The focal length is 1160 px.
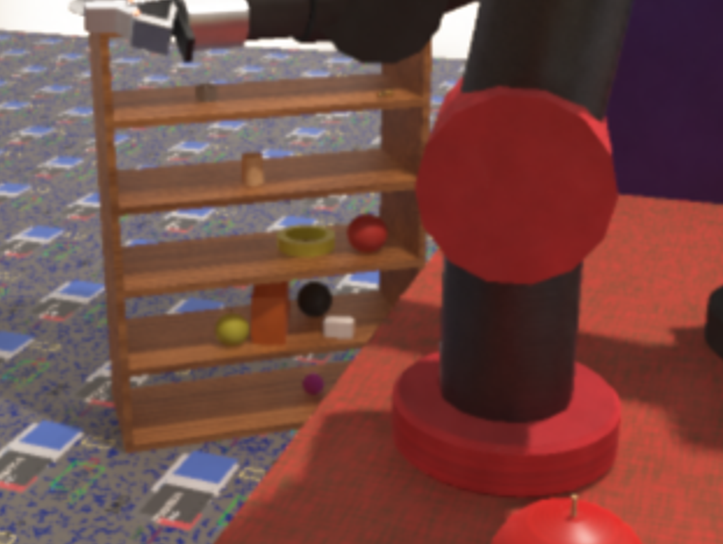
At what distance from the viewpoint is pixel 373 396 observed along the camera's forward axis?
2.656 feet

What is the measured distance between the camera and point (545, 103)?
615 mm

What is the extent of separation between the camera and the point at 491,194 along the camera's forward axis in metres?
0.638

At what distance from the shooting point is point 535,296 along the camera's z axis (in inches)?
26.68

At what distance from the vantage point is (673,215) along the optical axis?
3.858 ft

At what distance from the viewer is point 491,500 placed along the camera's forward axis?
69.2 centimetres

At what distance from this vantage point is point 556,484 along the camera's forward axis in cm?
69.2

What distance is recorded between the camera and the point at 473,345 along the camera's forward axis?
2.288 feet

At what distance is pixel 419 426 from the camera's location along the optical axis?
0.707 meters
